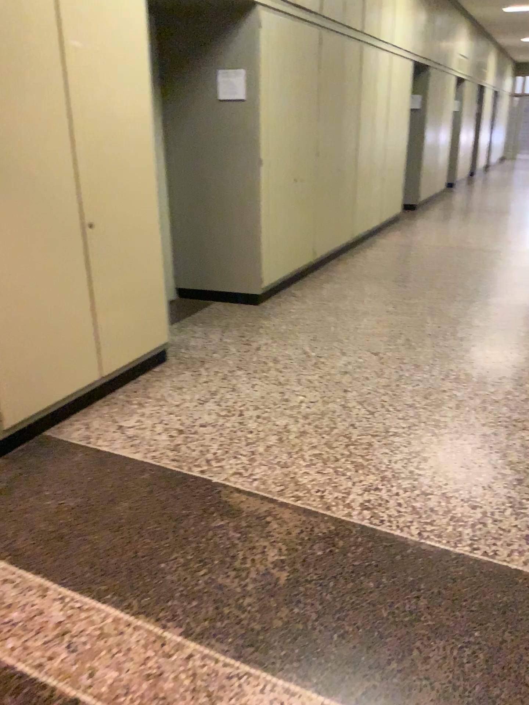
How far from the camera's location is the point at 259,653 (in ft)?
5.53

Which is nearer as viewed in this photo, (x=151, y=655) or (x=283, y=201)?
(x=151, y=655)

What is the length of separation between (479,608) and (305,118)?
13.3 ft

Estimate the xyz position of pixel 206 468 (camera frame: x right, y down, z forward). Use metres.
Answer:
(-0.25, 0.55, 2.61)

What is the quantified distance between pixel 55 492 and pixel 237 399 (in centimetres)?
114

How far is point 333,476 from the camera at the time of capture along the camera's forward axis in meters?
2.55

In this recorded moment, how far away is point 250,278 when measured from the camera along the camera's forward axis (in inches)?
189

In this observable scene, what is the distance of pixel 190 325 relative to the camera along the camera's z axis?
14.6ft

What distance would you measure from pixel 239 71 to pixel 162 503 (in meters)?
3.35

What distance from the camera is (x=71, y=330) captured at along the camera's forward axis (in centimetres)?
294

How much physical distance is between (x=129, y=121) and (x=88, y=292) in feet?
3.07

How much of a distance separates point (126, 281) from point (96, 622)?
192 centimetres

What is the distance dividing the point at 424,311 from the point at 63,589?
3557 millimetres

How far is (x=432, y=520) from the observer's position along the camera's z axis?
224cm

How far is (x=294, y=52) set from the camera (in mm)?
4523

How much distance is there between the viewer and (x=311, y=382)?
3449mm

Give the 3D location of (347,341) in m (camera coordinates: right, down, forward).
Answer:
(0.58, -0.02, 4.09)

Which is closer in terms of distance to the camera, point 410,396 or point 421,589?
point 421,589

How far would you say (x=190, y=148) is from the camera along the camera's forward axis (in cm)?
462

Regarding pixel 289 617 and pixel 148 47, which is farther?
pixel 148 47

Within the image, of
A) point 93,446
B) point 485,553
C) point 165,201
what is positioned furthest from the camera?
point 165,201

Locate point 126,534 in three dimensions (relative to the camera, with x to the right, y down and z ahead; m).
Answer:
(-0.51, 0.70, 2.18)

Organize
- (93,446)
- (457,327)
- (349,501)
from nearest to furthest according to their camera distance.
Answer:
1. (349,501)
2. (93,446)
3. (457,327)
